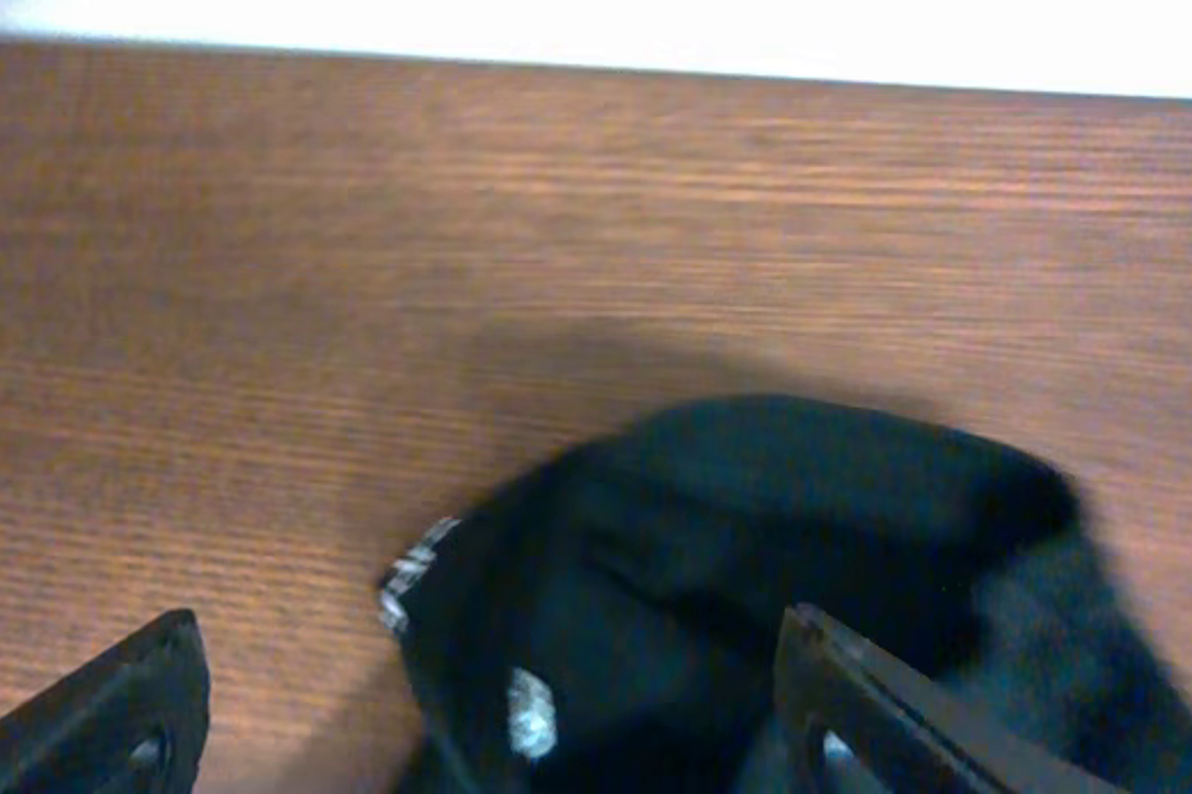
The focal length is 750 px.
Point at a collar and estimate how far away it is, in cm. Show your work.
Position in the image: (724, 568)
Opposite edges: (383, 594), (1119, 594)
Size in the image = 1119 − 383 = 736 px
Physical size ≈ 14.5 cm
Distance = focal length × physical size / size in the image = 750 × 14.5 / 736 = 14.8 cm
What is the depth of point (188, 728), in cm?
9.0
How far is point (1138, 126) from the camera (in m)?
0.163
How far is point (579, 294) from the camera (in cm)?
15.8
